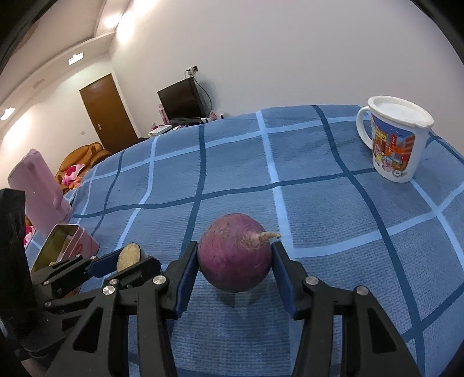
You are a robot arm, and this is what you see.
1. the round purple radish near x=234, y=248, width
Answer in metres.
0.045 m.
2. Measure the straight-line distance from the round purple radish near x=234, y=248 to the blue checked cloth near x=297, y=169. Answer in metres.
0.177 m.
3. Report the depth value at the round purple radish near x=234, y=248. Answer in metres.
0.092 m.
